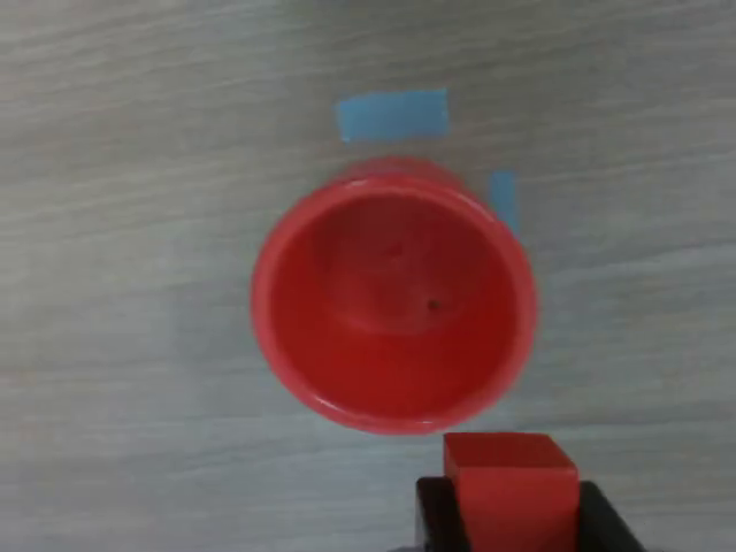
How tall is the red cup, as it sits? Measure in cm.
7.4 centimetres.
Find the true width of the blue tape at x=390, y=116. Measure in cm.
1.9 centimetres.
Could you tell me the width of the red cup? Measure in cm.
9.5 centimetres.
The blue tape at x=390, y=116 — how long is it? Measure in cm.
4.4 centimetres.
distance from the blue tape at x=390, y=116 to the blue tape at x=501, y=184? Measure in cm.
5.4 centimetres.
